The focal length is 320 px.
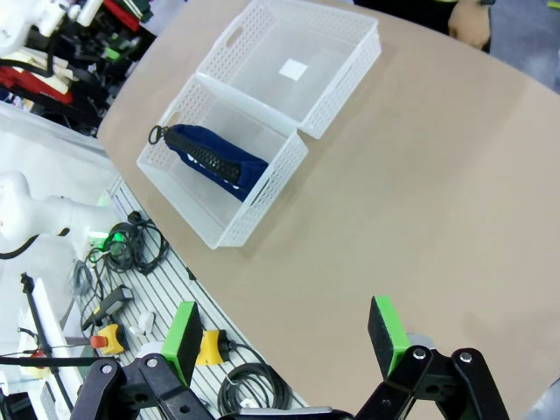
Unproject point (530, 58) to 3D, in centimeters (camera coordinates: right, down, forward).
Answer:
(124.1, -78.5, 107.1)

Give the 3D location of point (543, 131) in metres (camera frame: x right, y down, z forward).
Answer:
(0.370, -0.119, 0.324)

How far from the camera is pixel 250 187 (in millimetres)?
490

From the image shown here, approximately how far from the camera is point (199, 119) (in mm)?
628

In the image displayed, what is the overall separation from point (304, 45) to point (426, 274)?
1.508 feet

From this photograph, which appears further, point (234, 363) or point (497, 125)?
point (234, 363)

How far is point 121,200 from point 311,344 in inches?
30.96

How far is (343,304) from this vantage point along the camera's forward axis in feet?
1.388

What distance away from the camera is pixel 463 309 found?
34.5 cm

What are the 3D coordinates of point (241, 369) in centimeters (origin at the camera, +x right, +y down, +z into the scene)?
(-8.0, 31.6, 60.4)

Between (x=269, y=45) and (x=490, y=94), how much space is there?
1.413 feet

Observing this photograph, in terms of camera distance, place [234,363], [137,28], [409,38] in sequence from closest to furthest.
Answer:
[409,38], [234,363], [137,28]

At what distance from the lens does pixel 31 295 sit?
0.996m

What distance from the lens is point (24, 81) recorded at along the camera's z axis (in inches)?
52.35

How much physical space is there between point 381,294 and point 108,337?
758mm

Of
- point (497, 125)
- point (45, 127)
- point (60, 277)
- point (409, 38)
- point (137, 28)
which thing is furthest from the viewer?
point (60, 277)

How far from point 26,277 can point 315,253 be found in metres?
1.302

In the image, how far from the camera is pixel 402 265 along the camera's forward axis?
395mm

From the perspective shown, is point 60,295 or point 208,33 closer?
point 208,33

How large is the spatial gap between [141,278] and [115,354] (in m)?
0.250

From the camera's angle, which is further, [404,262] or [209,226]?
[209,226]

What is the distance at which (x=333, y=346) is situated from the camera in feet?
1.364

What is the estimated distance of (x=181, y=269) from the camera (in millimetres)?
756
